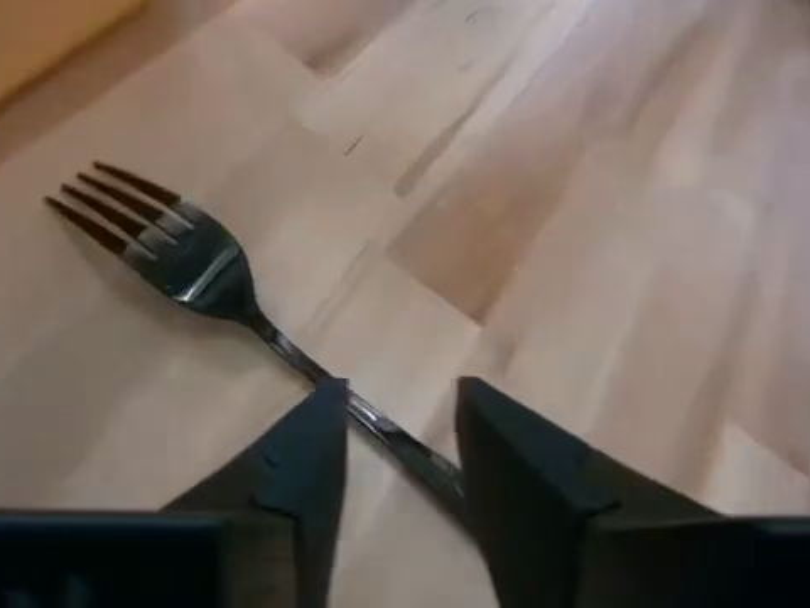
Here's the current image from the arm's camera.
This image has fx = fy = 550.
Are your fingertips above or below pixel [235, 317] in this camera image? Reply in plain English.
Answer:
In the camera image, the fingertips are below pixel [235, 317].
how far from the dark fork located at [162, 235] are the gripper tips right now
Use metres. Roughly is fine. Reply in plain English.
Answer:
The separation between the fingertips and the dark fork located at [162, 235] measures 0.08 m.
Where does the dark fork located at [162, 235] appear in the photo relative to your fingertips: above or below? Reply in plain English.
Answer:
In the photo, the dark fork located at [162, 235] is above the fingertips.
